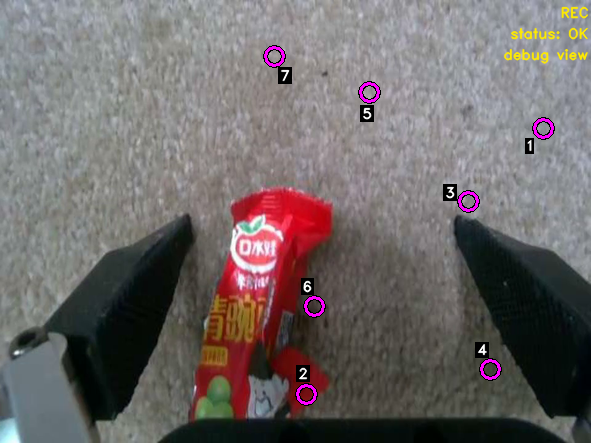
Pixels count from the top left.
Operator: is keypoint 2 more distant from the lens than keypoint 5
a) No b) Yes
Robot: a)
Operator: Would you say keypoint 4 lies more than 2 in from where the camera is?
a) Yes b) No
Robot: a)
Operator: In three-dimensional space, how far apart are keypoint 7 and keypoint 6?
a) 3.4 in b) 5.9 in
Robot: a)
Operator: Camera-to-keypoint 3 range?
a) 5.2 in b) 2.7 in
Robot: a)
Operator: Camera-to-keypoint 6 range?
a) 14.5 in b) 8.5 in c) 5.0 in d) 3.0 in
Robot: c)
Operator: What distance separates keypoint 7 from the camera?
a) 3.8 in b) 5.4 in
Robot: b)
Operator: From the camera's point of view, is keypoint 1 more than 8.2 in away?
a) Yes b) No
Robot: b)
